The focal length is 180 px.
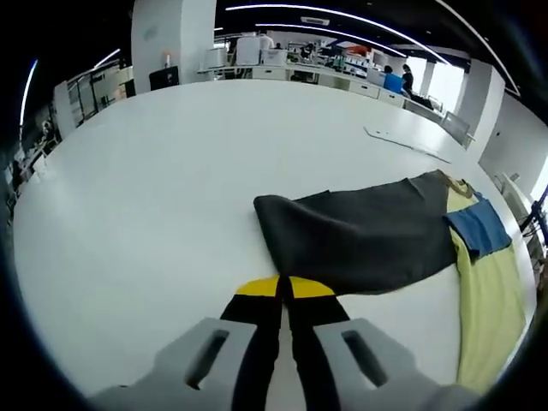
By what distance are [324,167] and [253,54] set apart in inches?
85.70

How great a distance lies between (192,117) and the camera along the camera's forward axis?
0.384 m

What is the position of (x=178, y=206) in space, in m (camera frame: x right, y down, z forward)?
(-0.122, 0.004, 0.190)

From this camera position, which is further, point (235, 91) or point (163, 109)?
point (235, 91)

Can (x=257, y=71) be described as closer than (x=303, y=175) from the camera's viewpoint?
No

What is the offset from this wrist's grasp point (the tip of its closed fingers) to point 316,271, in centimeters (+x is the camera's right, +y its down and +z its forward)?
(2.9, 0.2, 0.7)

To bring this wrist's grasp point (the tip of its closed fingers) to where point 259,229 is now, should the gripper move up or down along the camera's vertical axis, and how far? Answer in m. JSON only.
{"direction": "up", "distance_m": 0.025}

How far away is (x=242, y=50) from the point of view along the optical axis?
1.517 meters

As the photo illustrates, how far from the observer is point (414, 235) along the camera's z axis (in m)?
0.157

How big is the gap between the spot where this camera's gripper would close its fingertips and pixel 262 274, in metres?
0.022

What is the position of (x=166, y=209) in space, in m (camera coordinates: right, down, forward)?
(-0.138, 0.007, 0.185)

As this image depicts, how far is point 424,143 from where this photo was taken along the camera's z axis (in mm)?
388

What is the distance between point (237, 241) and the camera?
0.164m

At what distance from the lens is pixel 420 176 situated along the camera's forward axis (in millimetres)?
246

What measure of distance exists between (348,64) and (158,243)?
19.677 feet

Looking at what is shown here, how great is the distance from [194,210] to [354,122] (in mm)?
399

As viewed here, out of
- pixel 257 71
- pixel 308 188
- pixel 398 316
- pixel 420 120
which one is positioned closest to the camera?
pixel 398 316

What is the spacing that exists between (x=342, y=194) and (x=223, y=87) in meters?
0.721

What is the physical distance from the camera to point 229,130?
32.1cm

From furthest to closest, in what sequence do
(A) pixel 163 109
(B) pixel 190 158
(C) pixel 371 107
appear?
(C) pixel 371 107 > (A) pixel 163 109 > (B) pixel 190 158

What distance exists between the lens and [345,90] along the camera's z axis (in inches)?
74.63

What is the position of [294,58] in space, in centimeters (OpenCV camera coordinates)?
(38.0, -428.9, 409.3)

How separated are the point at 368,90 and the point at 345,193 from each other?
2307 mm

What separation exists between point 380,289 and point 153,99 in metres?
1.026

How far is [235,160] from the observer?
25.1cm

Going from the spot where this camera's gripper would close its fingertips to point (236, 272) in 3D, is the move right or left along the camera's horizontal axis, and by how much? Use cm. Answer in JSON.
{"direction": "left", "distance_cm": 3.5}

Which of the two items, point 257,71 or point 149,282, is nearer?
point 149,282
